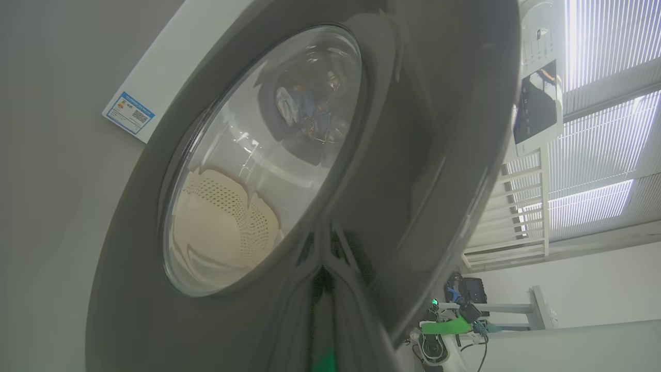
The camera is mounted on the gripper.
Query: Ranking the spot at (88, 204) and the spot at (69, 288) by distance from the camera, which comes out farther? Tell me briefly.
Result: The spot at (88, 204) is more distant.
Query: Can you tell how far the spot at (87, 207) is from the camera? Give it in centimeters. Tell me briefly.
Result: It's roughly 51 cm from the lens.
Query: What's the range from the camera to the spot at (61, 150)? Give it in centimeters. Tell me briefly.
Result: Maybe 50 cm.
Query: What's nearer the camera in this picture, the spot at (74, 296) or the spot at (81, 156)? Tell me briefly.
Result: The spot at (74, 296), I think.
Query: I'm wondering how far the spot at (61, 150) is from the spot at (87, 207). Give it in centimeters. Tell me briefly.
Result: Around 13 cm.
